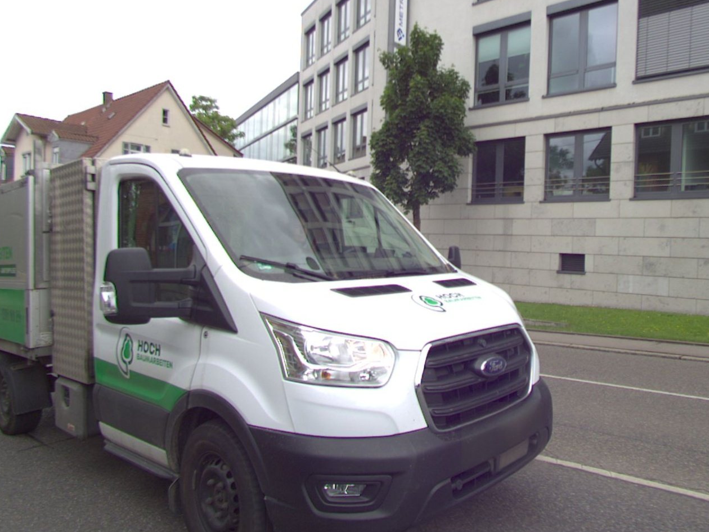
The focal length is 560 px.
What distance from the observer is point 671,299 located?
13781 millimetres

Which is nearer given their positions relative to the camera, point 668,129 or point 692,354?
point 692,354

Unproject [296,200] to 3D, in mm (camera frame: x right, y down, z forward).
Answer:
(-504, -567, 5029)

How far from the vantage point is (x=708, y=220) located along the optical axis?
516 inches

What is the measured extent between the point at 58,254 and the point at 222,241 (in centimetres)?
179

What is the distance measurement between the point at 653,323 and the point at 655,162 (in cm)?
988

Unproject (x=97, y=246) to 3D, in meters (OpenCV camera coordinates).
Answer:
(-1.67, -0.13, 3.86)

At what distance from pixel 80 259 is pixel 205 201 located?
1024 millimetres

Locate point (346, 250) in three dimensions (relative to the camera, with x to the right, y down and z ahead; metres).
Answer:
(-0.06, -0.13, 4.73)

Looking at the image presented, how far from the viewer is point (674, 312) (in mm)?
13709

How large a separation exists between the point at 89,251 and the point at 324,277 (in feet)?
5.11

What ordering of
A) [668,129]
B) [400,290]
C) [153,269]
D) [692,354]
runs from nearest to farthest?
[153,269]
[400,290]
[692,354]
[668,129]

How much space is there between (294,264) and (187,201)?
3.20ft

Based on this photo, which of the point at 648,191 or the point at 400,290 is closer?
the point at 400,290

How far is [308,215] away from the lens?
4.87 metres

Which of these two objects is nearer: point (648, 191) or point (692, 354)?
point (692, 354)

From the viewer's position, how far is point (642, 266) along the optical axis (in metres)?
14.3

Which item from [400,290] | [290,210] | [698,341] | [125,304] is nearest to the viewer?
[400,290]

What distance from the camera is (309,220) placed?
4.81 metres

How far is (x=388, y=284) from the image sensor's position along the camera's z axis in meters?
4.20

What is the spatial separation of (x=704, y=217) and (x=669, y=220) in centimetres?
82

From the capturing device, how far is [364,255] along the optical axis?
497 centimetres

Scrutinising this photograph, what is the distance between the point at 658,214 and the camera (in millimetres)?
13990
